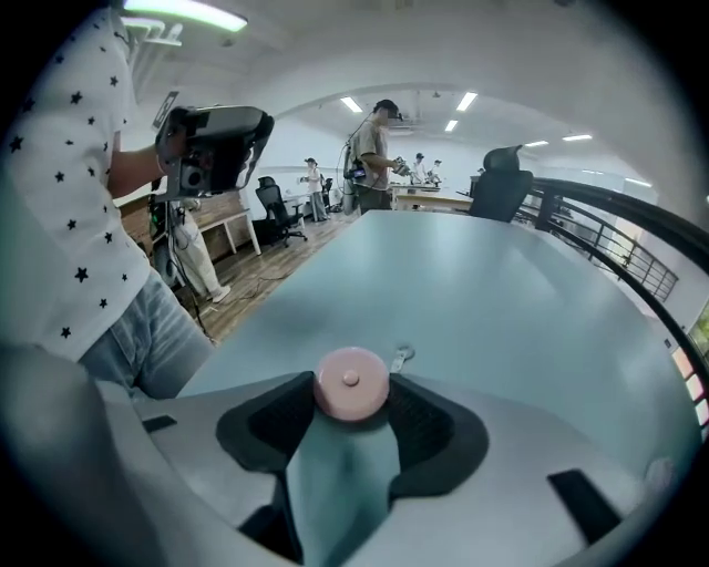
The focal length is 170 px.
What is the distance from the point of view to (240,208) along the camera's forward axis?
262.6 cm

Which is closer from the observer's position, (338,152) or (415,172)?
(415,172)

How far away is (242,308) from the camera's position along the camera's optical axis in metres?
1.525

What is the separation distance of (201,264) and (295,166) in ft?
11.603

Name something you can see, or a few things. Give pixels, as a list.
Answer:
- small round pink tape measure (350,381)

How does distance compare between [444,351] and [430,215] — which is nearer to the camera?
[444,351]

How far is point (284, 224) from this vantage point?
2.522 meters

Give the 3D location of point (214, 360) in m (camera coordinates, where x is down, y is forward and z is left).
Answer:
(0.072, 0.134, 0.141)

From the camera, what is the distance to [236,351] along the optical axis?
0.473ft

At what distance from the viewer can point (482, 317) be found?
6.31 inches

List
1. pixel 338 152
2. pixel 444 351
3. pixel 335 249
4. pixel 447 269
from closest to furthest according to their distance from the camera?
pixel 444 351, pixel 447 269, pixel 335 249, pixel 338 152

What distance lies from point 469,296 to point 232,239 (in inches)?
141.80

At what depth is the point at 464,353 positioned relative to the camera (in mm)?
129

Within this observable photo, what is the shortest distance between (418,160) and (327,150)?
117.25 inches

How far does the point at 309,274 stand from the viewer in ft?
0.839

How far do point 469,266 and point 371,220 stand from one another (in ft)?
1.134

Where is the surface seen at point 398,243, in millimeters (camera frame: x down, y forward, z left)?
(-99, 340, -94)

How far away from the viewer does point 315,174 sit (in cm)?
342.4
